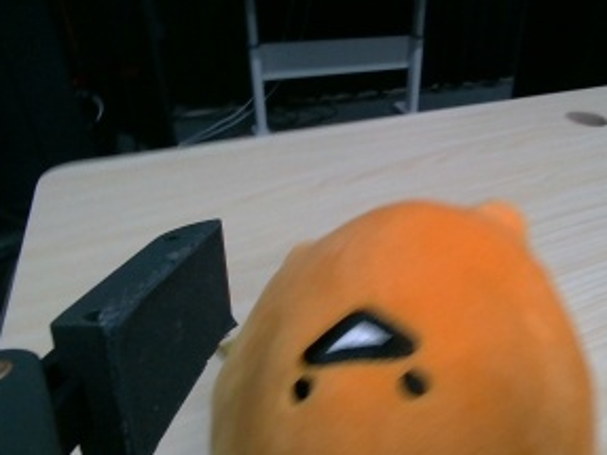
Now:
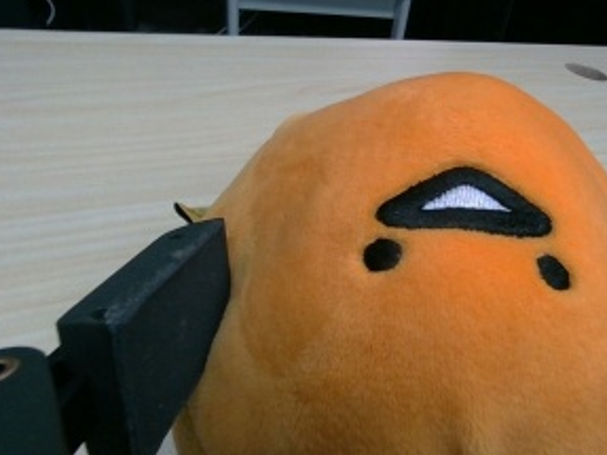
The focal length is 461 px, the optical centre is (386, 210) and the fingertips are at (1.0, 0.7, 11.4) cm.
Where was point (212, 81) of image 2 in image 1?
[247, 185]
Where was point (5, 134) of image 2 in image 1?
[88, 263]
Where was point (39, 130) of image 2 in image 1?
[113, 255]
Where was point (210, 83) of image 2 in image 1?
[246, 187]
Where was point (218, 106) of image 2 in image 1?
[254, 210]
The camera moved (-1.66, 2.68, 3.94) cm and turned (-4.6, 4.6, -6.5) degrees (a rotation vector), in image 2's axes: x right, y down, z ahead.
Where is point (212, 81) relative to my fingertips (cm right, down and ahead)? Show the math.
Same point in image 1: (247, 185)
Lens distortion: small
Without the rotation = (247, 185) rotated by (4.6, -4.6, 6.5) degrees = (210, 128)
Parallax in y = 128 - 81 = 47 px
Pixels from centre = 128 - 210 = -82 px
Depth = (focal length × move down - pixels from centre × move ahead) / parallax = (461 × 2.68 - (-82) × 3.94) / 47 = (1235.48 - (-323.08)) / 47 = 1558.56 / 47 = 33.2 cm
Right of the camera = (x - centre x) × depth / focal length = (212 - 386) × 33.2 / 461 = -12.5 cm
Down from the camera = (y - centre y) × depth / focal length = (81 - 210) × 33.2 / 461 = -9.3 cm
From the fingertips = (right, down, depth) - fingertips = (-12.5, -9.3, 33.2) - (1.0, 0.7, 11.4) = (-13.5, -10.0, 21.8) cm
Between the fingers? no
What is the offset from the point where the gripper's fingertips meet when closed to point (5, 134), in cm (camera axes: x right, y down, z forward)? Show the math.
Same point in image 1: (88, 263)
Lens distortion: small
Without the rotation = (88, 263) rotated by (4.6, -4.6, 6.5) degrees = (31, 190)
Parallax in y = 190 - 134 = 56 px
Pixels from centre = 190 - 210 = -20 px
Depth = (focal length × move down - pixels from centre × move ahead) / parallax = (461 × 2.68 - (-20) × 3.94) / 56 = (1235.48 - (-78.8)) / 56 = 1314.28 / 56 = 23.5 cm
Right of the camera ≈ -19.7 cm
Down from the camera ≈ -3.9 cm
From the fingertips = (right, down, depth) - fingertips = (-19.7, -3.9, 23.5) - (1.0, 0.7, 11.4) = (-20.7, -4.6, 12.1) cm
Between the fingers? no
